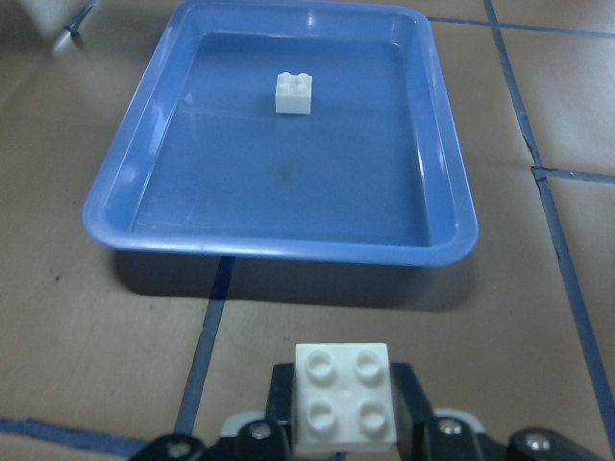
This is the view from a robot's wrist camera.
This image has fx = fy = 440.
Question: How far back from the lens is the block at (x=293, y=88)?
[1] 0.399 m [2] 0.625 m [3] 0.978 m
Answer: 1

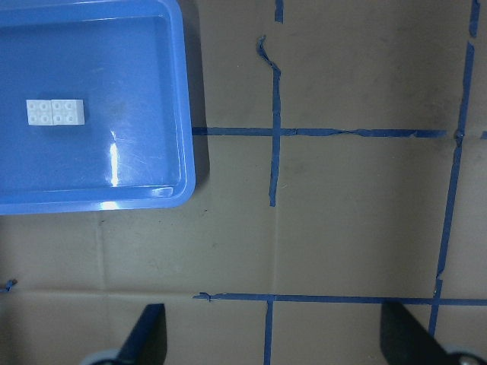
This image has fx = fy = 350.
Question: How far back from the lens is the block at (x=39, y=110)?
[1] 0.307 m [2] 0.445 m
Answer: 2

